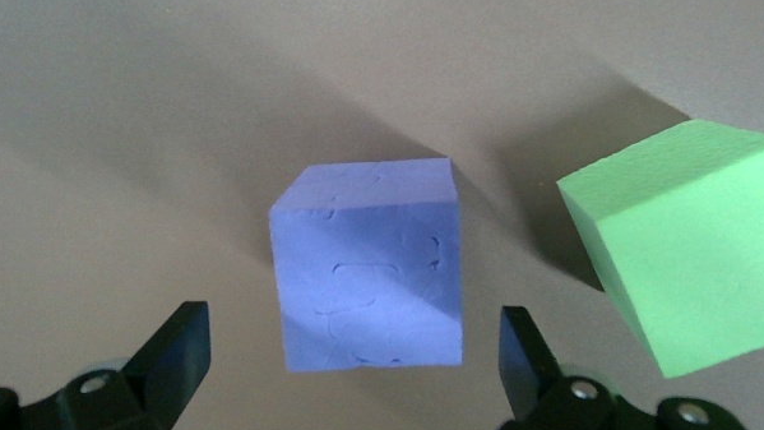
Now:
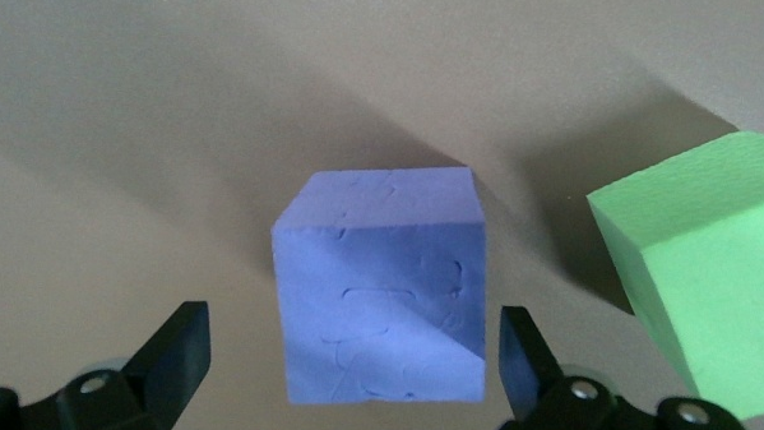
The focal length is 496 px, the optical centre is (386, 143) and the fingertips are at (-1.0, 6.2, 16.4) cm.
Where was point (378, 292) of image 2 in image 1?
[365, 267]
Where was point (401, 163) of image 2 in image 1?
[386, 156]
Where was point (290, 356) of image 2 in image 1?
[286, 328]
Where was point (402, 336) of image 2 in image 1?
[387, 306]
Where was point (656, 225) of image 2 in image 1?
[611, 201]
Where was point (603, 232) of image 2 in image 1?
[572, 214]
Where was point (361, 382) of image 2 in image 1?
[352, 349]
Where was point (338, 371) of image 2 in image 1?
[331, 341]
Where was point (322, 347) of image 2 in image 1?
[315, 318]
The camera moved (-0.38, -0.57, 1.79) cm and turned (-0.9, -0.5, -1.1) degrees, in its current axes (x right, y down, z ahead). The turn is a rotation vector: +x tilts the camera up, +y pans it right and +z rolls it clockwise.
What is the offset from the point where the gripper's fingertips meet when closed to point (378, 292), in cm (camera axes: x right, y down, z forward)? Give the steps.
Match in image 1: (365, 267)
Lens distortion: small
With the camera's turn undone = (365, 267) rotated by (0.9, 0.5, 1.1) degrees = (367, 258)
Shift in y = 258 - 292 = -34 px
Pixels from centre = 258 - 143 = 115 px
Depth = (focal length * move down - pixels from centre * move ahead) / shift = (496 * (-0.57) - 115 * 1.79) / (-34) = (-282.72 - 205.85) / (-34) = -488.57 / (-34) = 14.4 cm
Right of the camera = (x - centre x) * depth / focal length = (378 - 386) * 14.4 / 496 = -0.2 cm
Down from the camera = (y - centre y) * depth / focal length = (292 - 143) * 14.4 / 496 = 4.3 cm
Offset = (right, down, depth) - fingertips = (-0.2, 4.3, 14.4) - (-1.0, 6.2, 16.4) = (0.8, -1.9, -2.0) cm
Between the fingers? no
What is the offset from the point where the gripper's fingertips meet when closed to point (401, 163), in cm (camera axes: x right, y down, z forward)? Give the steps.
Match in image 1: (386, 156)
Lens distortion: small
With the camera's turn undone = (386, 156) rotated by (0.9, 0.5, 1.1) degrees = (390, 148)
Shift in y = 148 - 163 = -15 px
Pixels from centre = 148 - 143 = 5 px
Depth = (focal length * move down - pixels from centre * move ahead) / shift = (496 * (-0.57) - 5 * 1.79) / (-15) = (-282.72 - 8.95) / (-15) = -291.67 / (-15) = 19.4 cm
Right of the camera = (x - centre x) * depth / focal length = (401 - 386) * 19.4 / 496 = 0.6 cm
Down from the camera = (y - centre y) * depth / focal length = (163 - 143) * 19.4 / 496 = 0.8 cm
Offset = (right, down, depth) - fingertips = (0.6, 0.8, 19.4) - (-1.0, 6.2, 16.4) = (1.6, -5.4, 3.0) cm
Between the fingers? no
